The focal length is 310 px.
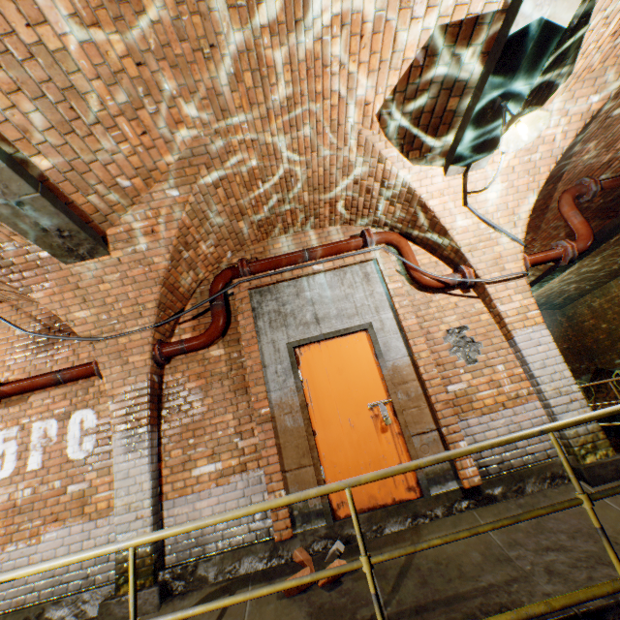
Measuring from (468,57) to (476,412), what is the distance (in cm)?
391

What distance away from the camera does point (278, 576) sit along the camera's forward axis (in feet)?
10.5

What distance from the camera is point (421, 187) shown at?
4.14 meters

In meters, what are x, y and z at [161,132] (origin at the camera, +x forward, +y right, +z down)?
(3.11, -1.49, -1.78)

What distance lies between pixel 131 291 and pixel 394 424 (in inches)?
152

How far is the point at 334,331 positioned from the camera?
4.38 meters

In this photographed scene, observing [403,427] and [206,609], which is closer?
[206,609]

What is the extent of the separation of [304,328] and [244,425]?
1.52 meters

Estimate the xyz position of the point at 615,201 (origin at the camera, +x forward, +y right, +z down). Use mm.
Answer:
(6418, 6328, -2236)

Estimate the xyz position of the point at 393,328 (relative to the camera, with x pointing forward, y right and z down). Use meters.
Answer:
(4.39, 1.19, 0.27)

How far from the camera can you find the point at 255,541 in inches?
141

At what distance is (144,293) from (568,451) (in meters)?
5.66

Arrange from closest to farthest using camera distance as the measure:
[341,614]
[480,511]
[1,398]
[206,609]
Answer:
[206,609] < [341,614] < [480,511] < [1,398]

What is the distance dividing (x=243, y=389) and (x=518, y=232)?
449 centimetres

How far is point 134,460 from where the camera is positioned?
12.4 feet

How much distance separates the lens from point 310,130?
3.55m

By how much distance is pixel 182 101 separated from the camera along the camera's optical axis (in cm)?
294

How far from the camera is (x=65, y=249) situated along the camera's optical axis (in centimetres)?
366

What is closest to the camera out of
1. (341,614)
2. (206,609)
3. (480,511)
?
(206,609)

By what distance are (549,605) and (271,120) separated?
427cm

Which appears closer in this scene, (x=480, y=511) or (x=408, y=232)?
(x=480, y=511)

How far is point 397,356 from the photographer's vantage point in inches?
167
